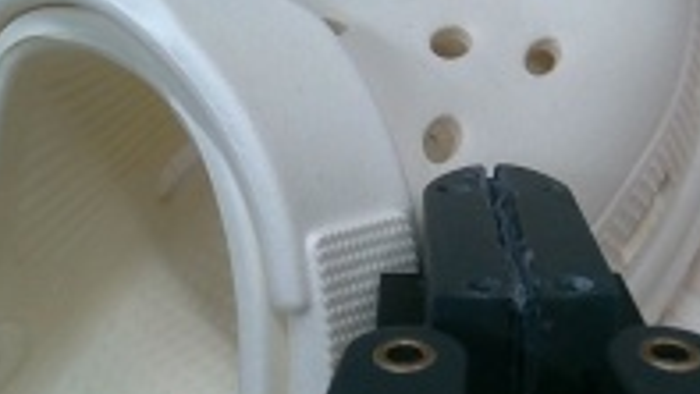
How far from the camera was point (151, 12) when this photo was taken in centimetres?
9.8

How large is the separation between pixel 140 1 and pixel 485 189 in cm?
4.9

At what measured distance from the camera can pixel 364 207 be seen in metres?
0.086

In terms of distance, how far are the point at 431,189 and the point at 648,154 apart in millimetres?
48

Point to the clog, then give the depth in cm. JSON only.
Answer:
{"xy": [211, 122], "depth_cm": 9.6}

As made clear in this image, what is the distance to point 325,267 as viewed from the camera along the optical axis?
81 millimetres

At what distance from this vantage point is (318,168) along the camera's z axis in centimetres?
9.4

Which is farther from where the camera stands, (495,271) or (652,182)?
(652,182)

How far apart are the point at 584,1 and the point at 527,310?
0.067 m

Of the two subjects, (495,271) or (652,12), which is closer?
(495,271)

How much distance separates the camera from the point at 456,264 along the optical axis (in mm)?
82

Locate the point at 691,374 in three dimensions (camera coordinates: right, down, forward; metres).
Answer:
(0.031, 0.016, 0.066)

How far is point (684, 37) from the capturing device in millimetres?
128

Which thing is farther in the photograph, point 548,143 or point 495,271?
point 548,143

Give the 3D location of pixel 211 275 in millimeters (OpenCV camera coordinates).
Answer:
(-31, 18, 180)

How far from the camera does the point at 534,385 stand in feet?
0.250

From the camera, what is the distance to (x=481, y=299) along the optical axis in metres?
0.077
